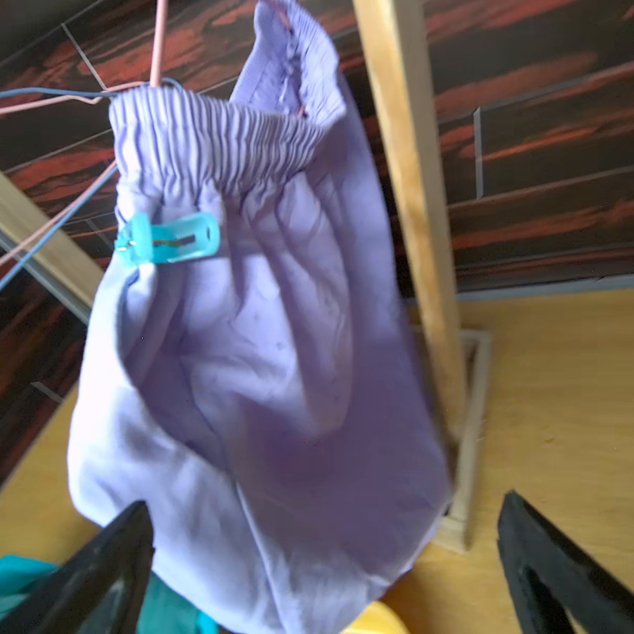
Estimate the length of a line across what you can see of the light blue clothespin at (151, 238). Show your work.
Real size: about 4.0 cm
Endpoints: (115, 244), (218, 229)
Apparent size = sqrt((218 - 115)^2 + (244 - 229)^2) = 104 px
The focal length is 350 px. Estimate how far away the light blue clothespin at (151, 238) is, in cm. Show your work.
Distance = focal length * real size / apparent size = 350 * 4.0 / 104 = 13.5 cm
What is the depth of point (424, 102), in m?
0.18
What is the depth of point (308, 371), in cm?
20.5
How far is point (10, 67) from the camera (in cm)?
49.6
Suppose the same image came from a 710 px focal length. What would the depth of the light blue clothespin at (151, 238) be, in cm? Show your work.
Distance = focal length * real size / apparent size = 710 * 4.0 / 104 = 27.3 cm
